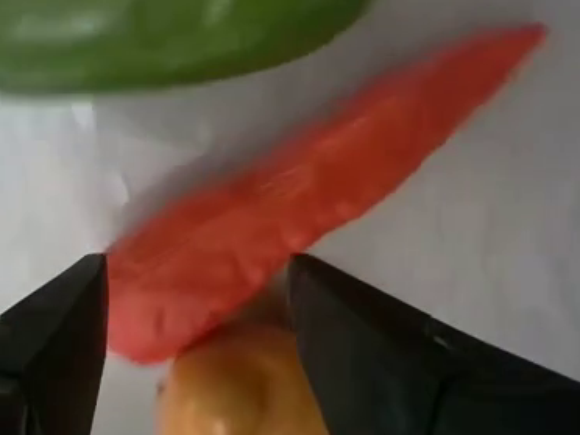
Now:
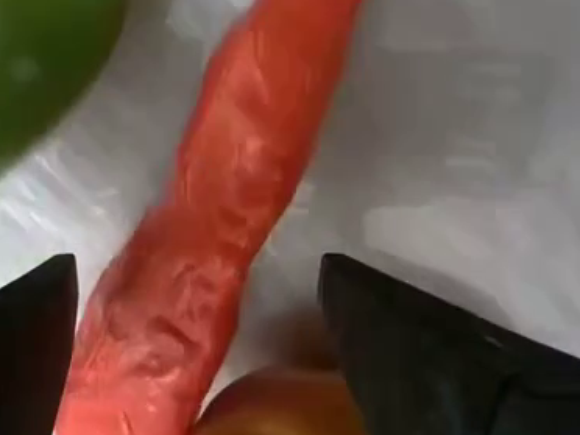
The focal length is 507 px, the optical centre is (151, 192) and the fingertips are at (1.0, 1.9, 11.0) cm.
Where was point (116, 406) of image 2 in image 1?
[158, 302]
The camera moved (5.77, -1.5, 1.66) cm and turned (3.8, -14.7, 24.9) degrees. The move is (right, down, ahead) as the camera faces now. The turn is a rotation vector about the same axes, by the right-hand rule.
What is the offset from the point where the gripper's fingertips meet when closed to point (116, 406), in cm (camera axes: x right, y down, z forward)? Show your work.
In image 1: (158, 302)
Lens distortion: small
Without the rotation = (158, 302) rotated by (-3.8, 14.7, -24.9) degrees = (346, 300)
Parallax in x = 346 - 116 = 230 px
Pixels from centre = 346 - 151 = 195 px
Depth = (focal length × move right - pixels from centre × move ahead) / parallax = (507 × 5.77 - 195 × 1.66) / 230 = (2925.39 - 323.7) / 230 = 2601.69 / 230 = 11.3 cm
Right of the camera = (x - centre x) × depth / focal length = (116 - 151) × 11.3 / 507 = -0.8 cm
Down from the camera = (y - centre y) × depth / focal length = (406 - 192) × 11.3 / 507 = 4.8 cm
From the fingertips = (right, down, depth) - fingertips = (-0.8, 4.8, 11.3) - (1.0, 1.9, 11.0) = (-1.8, 2.9, 0.3) cm
Between the fingers? no
